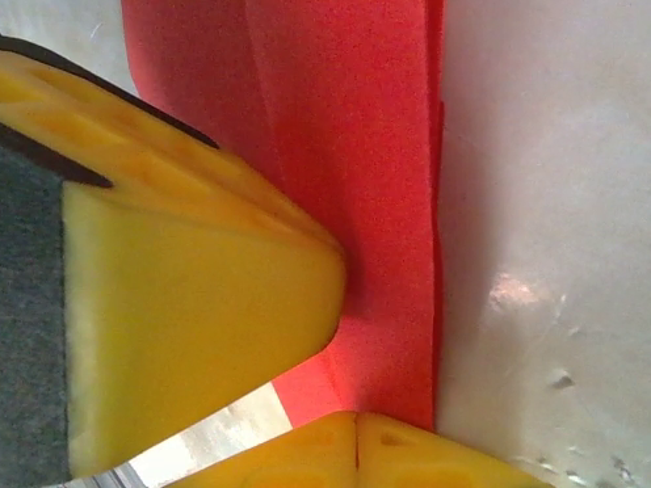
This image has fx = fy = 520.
Prompt: Estimate the camera's range to the spot at pixel (x=469, y=81). Measure in centimeters.
Response: 6.5

Prompt: the depth at the spot at pixel (x=268, y=232)? Measure in centimeters.
Response: 6.8

Prompt: The spot at pixel (x=251, y=85) farther than the spot at pixel (x=603, y=466) by? Measure in centimeters.
Response: 3.5

Prompt: the depth at the spot at pixel (x=268, y=57)? Measure in centimeters.
Response: 8.9

